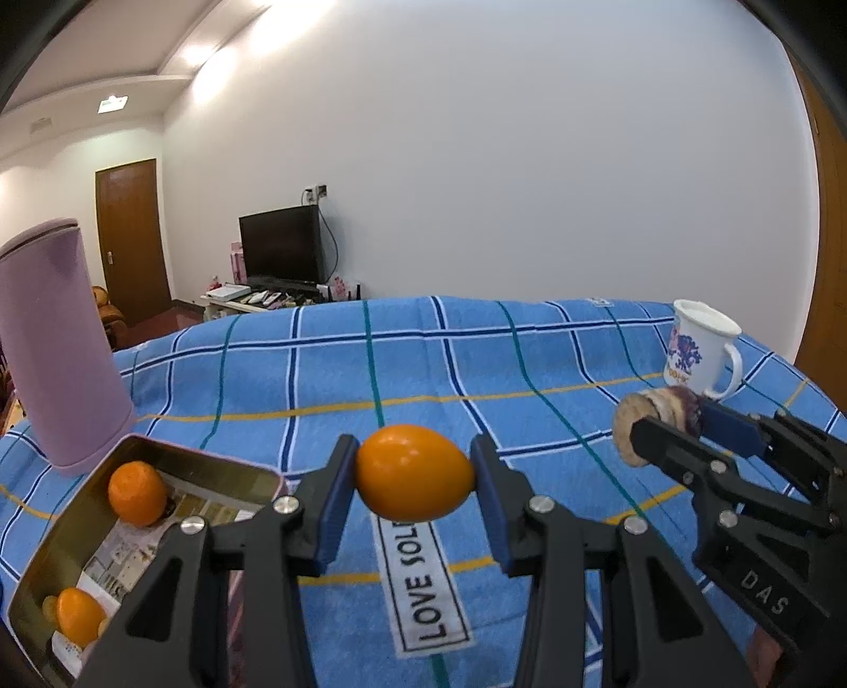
Which sits in front relative to the camera, the oval orange fruit at (413, 476) or the blue checked cloth?
Answer:
The oval orange fruit, by the look of it.
For a 8 cm opening, is the oval orange fruit at (413, 476) narrow enough? (yes/no)
Answer:
yes
What's the length of the vector from the blue checked cloth at (266, 388) to the white mug at (686, 354)?
Answer:
Roughly 44.6 cm in a straight line.
